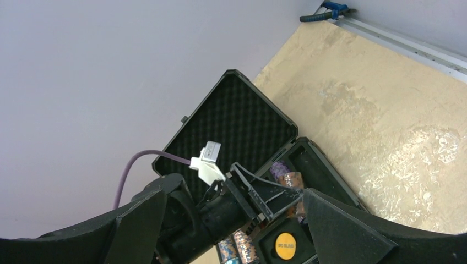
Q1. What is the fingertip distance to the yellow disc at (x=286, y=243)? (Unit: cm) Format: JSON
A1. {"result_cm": 37.7}

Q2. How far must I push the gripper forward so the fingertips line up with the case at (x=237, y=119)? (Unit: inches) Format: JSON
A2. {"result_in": 14.0}

